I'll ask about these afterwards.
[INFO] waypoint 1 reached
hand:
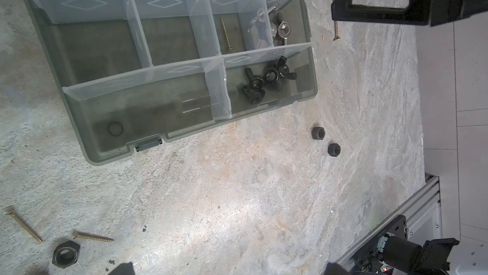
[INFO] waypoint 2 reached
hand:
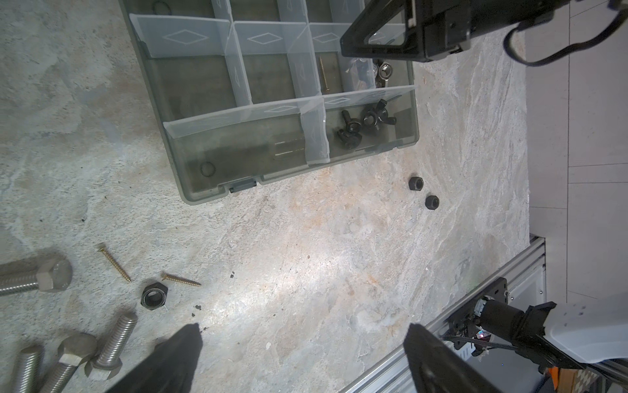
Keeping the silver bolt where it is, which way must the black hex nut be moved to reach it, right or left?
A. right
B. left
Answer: B.
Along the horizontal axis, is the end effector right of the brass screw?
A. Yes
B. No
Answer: A.
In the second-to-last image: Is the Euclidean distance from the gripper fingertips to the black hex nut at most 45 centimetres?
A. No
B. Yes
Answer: B.
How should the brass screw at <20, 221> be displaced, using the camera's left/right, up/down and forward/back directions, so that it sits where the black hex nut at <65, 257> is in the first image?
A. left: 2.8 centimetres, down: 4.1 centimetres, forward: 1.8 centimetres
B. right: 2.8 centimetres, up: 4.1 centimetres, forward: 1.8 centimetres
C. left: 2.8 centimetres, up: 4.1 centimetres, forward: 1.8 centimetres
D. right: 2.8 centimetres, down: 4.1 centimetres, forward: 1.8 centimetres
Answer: D.
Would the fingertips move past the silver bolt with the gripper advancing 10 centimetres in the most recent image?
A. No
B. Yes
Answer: B.
